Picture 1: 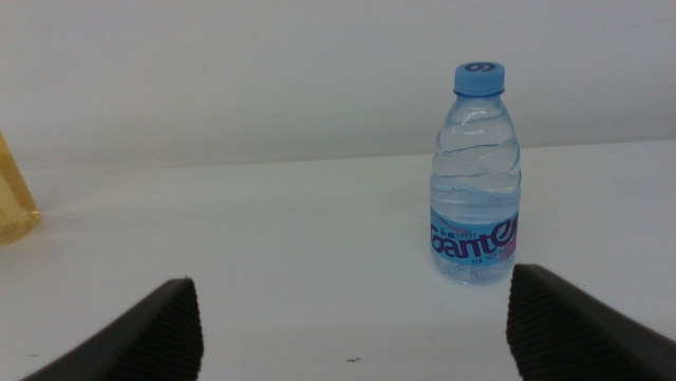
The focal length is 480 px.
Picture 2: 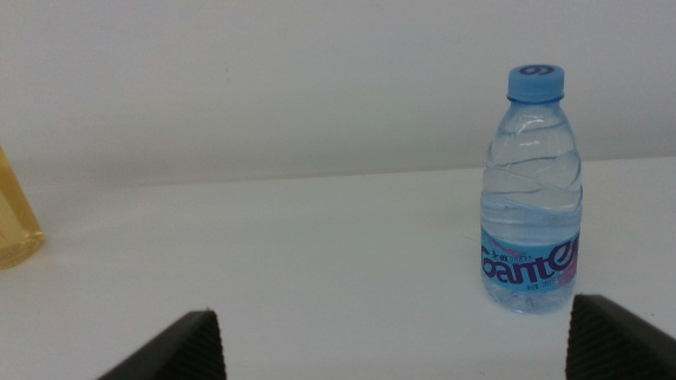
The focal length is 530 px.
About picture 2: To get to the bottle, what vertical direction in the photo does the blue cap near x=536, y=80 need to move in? down
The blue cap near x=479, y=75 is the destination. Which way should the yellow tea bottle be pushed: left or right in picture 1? right
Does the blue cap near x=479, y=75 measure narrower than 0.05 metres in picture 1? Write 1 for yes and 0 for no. 1
